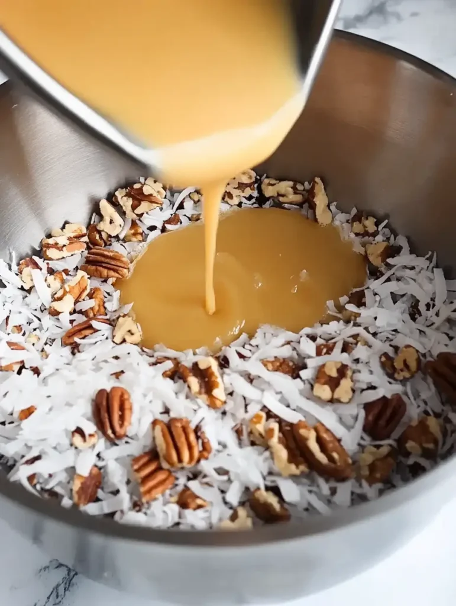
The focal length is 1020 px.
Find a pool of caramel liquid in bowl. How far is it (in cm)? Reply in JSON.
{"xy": [244, 279], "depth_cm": 43.5}
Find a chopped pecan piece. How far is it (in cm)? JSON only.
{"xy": [323, 451], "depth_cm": 36.3}
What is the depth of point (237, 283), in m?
0.434
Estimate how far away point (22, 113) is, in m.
0.419
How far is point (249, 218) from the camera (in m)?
0.459
